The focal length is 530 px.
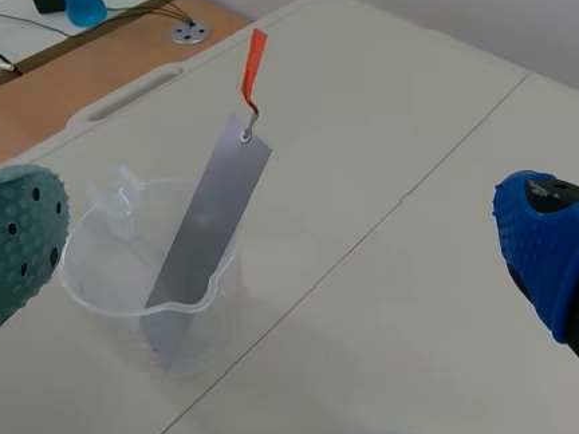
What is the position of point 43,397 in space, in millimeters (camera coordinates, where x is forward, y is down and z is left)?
(324, 105, 143)

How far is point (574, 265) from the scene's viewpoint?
0.281ft

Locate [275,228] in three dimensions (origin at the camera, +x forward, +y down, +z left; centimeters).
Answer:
(38.7, 0.8, 1.0)

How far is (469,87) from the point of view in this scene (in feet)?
1.544

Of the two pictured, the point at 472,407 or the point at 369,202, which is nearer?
the point at 472,407

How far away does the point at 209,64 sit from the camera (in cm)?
51.1

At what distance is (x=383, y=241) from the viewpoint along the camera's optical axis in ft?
1.221

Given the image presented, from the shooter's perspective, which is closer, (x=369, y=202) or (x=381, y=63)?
(x=369, y=202)

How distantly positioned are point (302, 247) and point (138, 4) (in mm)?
819

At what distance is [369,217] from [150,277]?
157 mm

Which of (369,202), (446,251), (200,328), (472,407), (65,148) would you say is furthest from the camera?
(65,148)

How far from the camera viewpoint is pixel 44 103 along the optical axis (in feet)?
2.769

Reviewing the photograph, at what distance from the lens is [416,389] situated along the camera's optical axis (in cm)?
30.8

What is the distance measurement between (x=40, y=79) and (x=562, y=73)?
798 millimetres

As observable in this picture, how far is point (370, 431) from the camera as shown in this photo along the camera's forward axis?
296mm

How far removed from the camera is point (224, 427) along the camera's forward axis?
0.304 meters

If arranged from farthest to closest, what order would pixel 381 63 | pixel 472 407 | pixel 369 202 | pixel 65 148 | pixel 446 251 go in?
pixel 381 63 → pixel 65 148 → pixel 369 202 → pixel 446 251 → pixel 472 407

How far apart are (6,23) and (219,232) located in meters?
0.928

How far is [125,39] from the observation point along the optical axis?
95.0cm

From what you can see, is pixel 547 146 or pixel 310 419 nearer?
pixel 310 419

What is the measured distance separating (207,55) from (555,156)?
339mm

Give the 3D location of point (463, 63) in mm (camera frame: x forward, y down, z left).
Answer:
(494, -150, -170)

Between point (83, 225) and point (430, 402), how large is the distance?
0.714 ft
